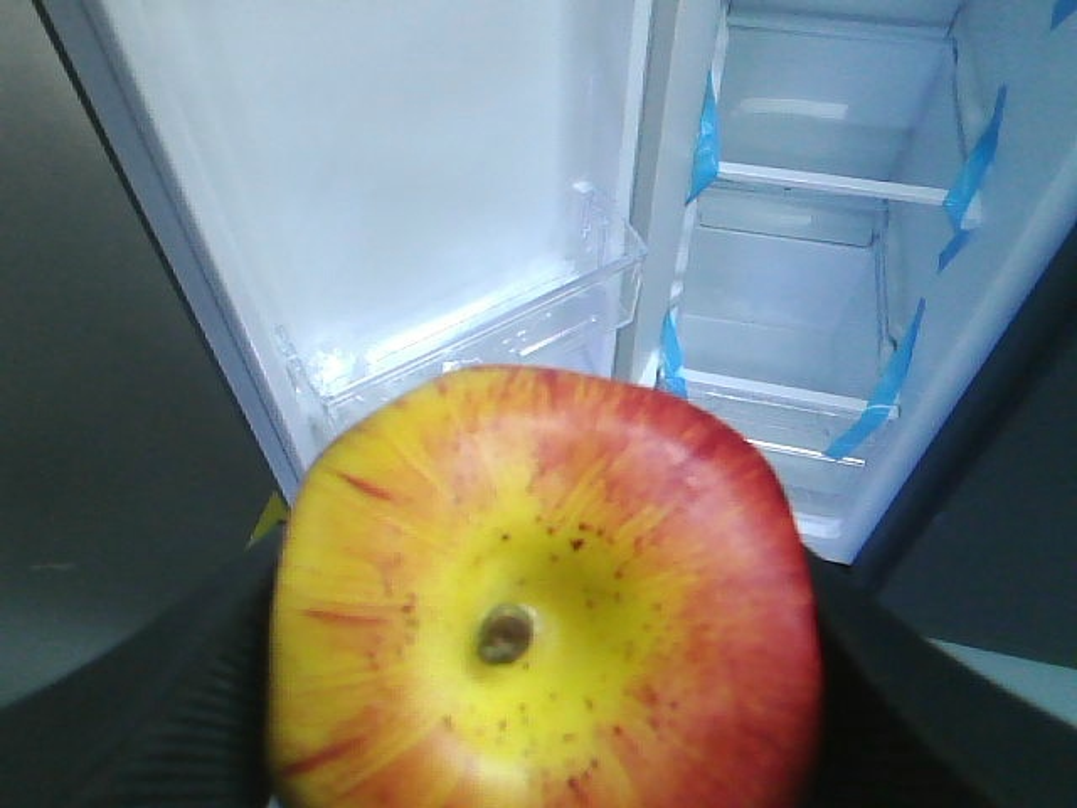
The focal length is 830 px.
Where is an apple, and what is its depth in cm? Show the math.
Position in the image: (544, 601)
Edge pixels: (278, 586), (810, 586)
Apparent size = 810 - 278 = 532 px
Physical size ~ 5.7 cm
Depth = focal length * physical size / apparent size = 830 * 5.7 / 532 = 8.9 cm
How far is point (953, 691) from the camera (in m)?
0.076
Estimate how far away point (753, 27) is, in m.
1.128
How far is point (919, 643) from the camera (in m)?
0.088
